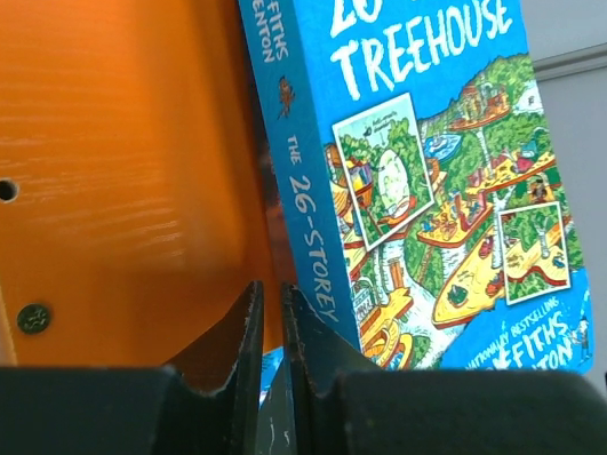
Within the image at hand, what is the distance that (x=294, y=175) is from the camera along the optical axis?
0.409 feet

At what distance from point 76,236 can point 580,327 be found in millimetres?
211

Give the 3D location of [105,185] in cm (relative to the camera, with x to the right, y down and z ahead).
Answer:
(-4.8, -1.0, 10.7)

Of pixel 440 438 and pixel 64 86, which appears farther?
pixel 64 86

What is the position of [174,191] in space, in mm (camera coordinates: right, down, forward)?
(-36, -10, 122)

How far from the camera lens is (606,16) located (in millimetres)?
607

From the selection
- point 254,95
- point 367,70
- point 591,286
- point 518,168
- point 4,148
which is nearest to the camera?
point 4,148

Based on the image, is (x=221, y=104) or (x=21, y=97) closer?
(x=21, y=97)

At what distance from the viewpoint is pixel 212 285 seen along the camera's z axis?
0.428 ft

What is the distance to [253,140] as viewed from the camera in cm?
14.7

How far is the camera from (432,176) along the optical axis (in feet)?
0.486

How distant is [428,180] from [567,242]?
0.322 feet

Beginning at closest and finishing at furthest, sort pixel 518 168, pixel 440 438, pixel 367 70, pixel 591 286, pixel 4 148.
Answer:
pixel 440 438, pixel 4 148, pixel 367 70, pixel 518 168, pixel 591 286

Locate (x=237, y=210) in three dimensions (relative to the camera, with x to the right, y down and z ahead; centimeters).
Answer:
(-2.1, -0.5, 14.0)

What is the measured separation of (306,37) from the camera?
0.113m

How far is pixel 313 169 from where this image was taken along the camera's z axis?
120mm

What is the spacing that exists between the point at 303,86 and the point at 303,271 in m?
0.051

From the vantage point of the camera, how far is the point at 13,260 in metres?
0.089

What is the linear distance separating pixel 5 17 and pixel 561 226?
0.213 metres

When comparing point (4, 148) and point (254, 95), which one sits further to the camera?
point (254, 95)

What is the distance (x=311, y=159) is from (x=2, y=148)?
7.1 centimetres

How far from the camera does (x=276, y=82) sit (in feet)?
0.398
